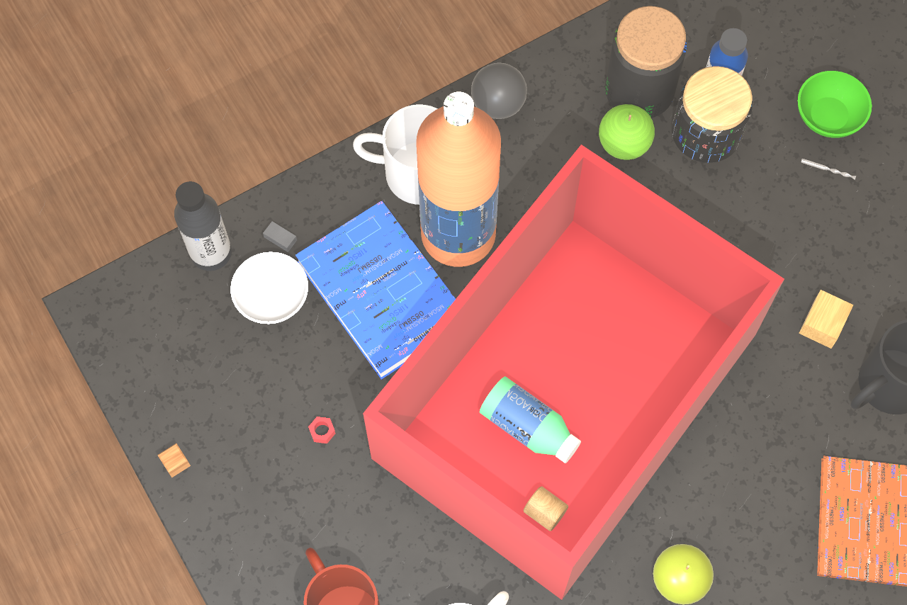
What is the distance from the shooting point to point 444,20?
2.827m

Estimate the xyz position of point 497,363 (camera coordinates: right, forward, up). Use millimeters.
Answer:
(50, 1783, -69)

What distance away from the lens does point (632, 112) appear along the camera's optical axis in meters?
1.835

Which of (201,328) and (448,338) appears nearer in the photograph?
(448,338)

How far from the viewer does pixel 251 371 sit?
1783mm

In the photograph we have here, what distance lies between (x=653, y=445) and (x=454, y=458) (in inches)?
10.33

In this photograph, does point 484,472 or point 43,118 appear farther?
point 43,118

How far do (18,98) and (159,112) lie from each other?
253 mm

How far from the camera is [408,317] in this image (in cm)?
178.3

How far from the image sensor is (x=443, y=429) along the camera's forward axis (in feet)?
5.755

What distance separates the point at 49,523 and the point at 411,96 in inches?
37.53

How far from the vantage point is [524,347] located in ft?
5.871

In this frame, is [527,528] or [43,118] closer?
[527,528]

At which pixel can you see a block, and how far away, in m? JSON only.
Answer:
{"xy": [173, 460], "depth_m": 1.720}

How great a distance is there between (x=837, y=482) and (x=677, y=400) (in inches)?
7.68

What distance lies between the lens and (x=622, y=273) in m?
1.822

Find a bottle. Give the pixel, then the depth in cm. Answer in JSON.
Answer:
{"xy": [528, 420], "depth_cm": 170.7}

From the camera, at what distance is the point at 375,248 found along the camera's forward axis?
1814 mm

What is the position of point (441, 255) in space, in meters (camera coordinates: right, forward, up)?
(-0.014, 1.809, 0.054)
